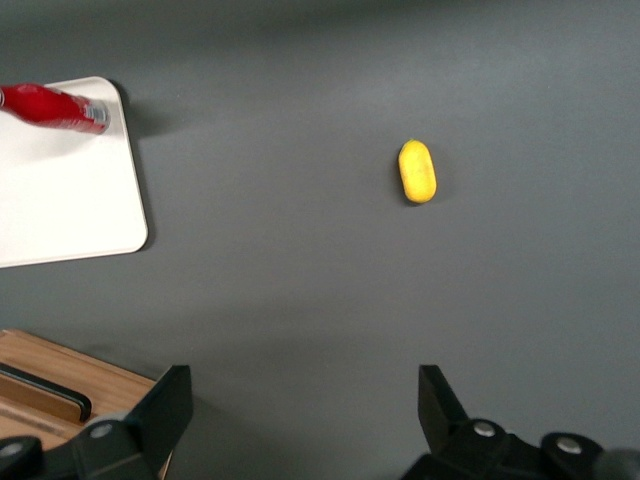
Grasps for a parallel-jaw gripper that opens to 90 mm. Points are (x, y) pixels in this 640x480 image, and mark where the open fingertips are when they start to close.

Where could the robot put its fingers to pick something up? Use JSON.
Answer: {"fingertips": [[392, 177], [437, 166]]}

